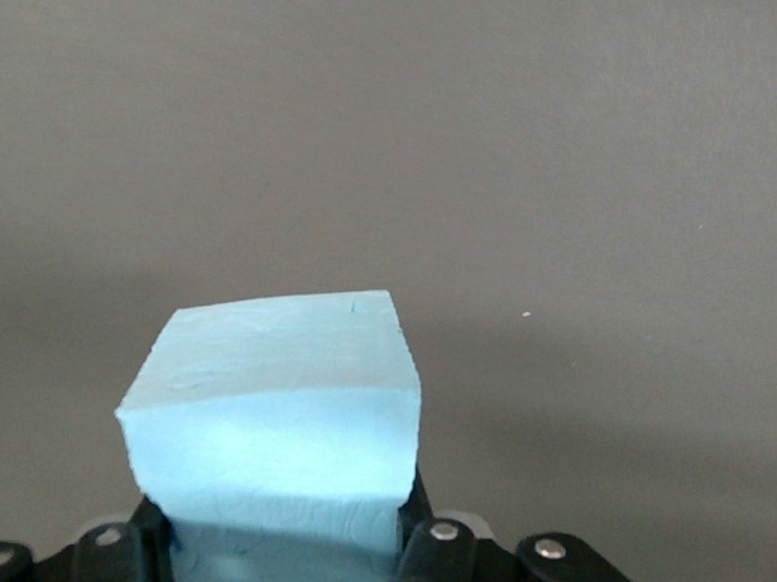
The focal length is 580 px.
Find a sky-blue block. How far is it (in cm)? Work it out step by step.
Position in the image: (267, 413)
Opposite edges: (134, 473), (416, 444)
Size in the image = √((416 − 134)² + (473 − 444)²) = 283 px
Actual size ≈ 5.7 cm
Depth = focal length × actual size ÷ size in the image = 580 × 5.7 ÷ 283 = 11.7 cm
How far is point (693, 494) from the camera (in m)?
0.42
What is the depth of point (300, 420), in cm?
11.1
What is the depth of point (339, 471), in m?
0.12
